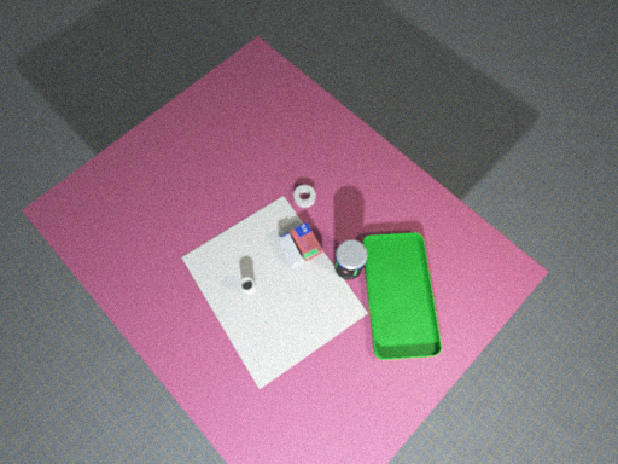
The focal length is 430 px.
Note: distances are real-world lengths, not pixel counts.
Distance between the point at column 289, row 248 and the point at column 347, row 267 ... 0.173m
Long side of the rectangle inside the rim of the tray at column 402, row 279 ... 0.307m
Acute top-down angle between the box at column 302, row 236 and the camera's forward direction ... 28°
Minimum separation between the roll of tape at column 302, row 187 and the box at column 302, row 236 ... 0.056m
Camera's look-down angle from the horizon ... 69°
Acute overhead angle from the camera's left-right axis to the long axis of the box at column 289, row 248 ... 63°
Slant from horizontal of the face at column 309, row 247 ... 1°
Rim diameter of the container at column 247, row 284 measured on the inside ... 0.030m
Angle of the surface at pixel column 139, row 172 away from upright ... 90°
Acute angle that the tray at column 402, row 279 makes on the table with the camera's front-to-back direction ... 3°
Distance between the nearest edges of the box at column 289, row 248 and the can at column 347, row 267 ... 0.081m
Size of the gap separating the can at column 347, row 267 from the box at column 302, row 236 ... 0.038m
